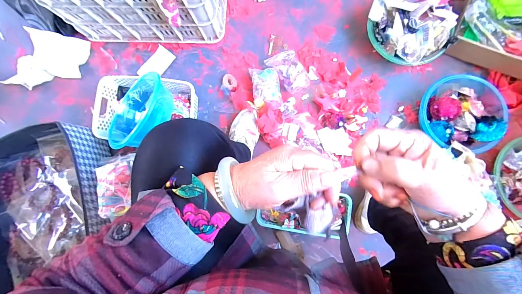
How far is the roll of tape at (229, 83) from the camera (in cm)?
76.8
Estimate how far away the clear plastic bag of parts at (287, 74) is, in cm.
75.2
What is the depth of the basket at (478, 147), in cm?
68.2
